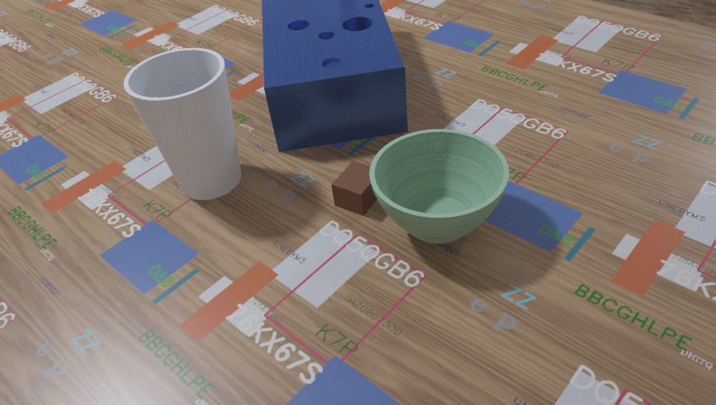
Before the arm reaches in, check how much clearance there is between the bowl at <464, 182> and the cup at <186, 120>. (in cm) 10.8 cm
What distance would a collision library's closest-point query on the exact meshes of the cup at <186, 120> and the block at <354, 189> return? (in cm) 7.9 cm
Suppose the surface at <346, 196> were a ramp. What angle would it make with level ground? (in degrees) 90°
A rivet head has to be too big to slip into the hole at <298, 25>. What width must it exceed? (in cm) 1.9 cm
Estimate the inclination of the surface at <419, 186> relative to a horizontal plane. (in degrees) 57°
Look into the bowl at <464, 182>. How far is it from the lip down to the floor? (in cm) 4.1 cm
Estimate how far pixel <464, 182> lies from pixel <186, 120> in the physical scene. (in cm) 19.1 cm
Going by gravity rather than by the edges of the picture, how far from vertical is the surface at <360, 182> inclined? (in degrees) 90°
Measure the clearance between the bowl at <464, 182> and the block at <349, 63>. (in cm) 6.3 cm
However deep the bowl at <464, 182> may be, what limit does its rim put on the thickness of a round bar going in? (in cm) 8.0 cm
